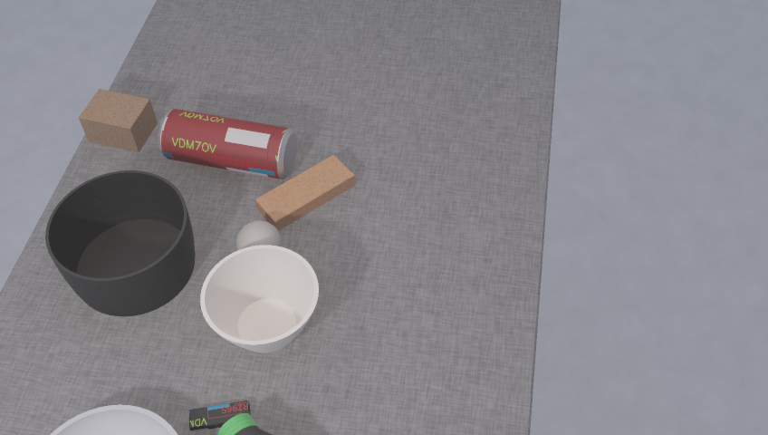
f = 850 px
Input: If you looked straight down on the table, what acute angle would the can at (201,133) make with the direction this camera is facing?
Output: Approx. 75°
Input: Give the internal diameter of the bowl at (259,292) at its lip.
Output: Approx. 3.7 inches
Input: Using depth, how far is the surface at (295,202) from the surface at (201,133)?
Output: Approx. 4.7 inches
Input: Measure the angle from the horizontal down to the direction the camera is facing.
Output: Approx. 52°
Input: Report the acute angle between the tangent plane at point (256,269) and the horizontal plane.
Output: Approx. 68°
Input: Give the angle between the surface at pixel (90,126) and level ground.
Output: Approx. 90°
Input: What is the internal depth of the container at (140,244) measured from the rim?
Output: Approx. 2.6 inches
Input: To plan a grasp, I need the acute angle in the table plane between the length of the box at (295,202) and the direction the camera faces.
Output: Approx. 53°
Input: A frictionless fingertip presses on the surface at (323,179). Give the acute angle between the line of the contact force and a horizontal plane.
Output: Approx. 90°
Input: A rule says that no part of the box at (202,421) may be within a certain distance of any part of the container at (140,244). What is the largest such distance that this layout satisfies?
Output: Approx. 4.4 inches
